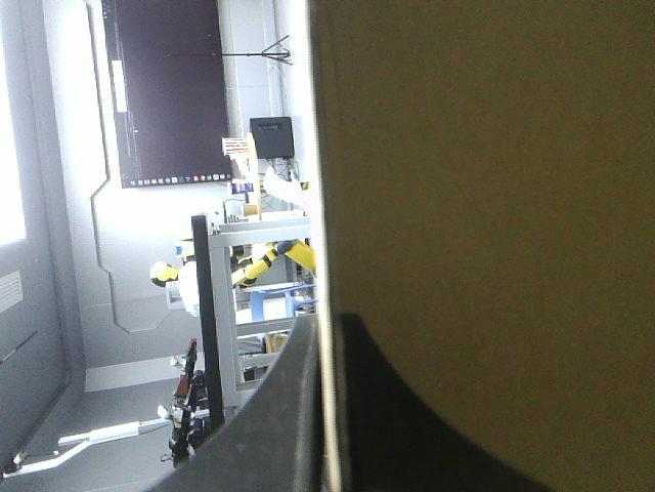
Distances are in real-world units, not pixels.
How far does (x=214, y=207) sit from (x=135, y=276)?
119.9cm

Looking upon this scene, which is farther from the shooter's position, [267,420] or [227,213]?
[227,213]

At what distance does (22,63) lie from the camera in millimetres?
5080

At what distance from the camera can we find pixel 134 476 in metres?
4.11

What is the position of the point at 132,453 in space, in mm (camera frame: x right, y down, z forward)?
(-1614, 1970, 4325)

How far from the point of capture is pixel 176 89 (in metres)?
5.63

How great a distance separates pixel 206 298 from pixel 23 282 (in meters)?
3.78

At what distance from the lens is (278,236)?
2082mm

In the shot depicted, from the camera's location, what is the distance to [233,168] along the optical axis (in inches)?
235.23

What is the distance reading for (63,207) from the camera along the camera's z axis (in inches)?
218.19

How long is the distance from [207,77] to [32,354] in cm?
334.2

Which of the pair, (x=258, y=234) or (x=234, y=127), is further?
(x=234, y=127)

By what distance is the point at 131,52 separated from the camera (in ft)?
17.84

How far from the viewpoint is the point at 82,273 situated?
5766 mm

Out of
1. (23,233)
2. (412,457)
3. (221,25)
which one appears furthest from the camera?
(221,25)

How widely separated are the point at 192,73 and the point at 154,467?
3.94m

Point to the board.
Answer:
[492,155]

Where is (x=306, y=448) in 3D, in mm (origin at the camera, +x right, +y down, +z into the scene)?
(-2, 30, 68)
